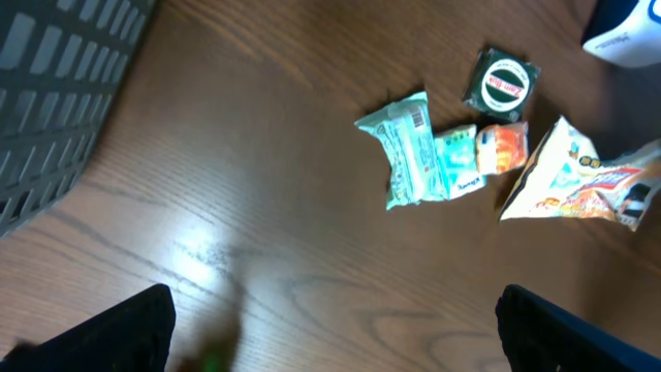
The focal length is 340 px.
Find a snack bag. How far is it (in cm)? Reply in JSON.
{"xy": [501, 140], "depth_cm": 35.6}
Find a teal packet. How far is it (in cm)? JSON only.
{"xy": [398, 124], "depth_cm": 34.5}
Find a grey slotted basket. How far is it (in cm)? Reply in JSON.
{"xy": [69, 39], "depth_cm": 20.0}
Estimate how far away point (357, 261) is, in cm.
40.6
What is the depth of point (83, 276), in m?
0.350
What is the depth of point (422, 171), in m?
0.362
